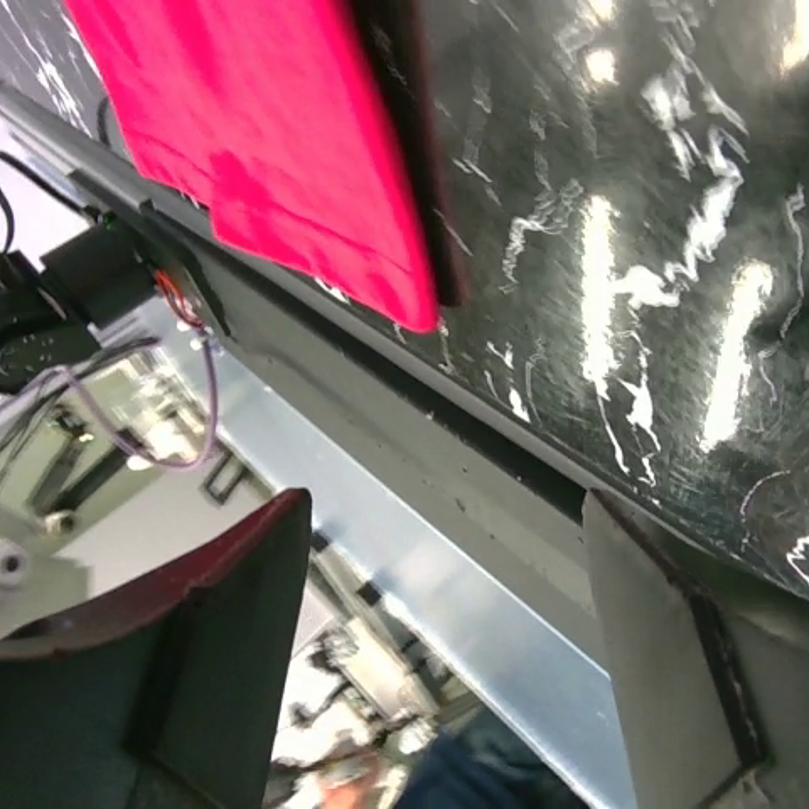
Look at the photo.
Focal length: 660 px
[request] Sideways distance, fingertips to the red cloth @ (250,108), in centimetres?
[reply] From here, 6.3cm to the left.
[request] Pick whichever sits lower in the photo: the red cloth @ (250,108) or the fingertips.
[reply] In the photo, the fingertips appear lower than the red cloth @ (250,108).
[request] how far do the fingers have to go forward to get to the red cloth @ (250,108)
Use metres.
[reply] About 0.128m.
